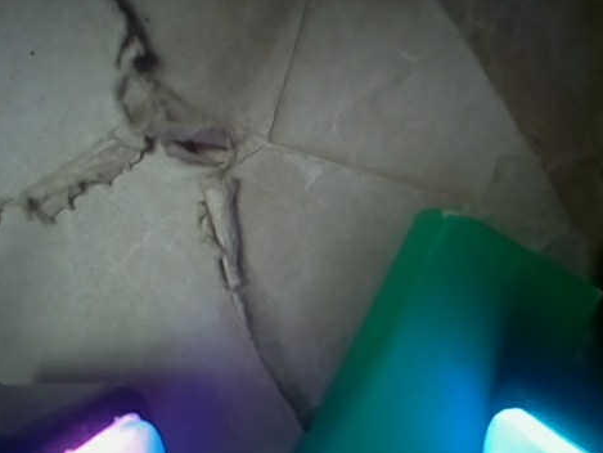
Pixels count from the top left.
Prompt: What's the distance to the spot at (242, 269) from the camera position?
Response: approx. 3 in

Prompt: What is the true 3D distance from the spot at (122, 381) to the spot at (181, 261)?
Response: approx. 1 in

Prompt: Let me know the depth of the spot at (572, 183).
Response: approx. 3 in

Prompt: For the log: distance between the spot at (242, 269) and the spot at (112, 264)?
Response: approx. 1 in

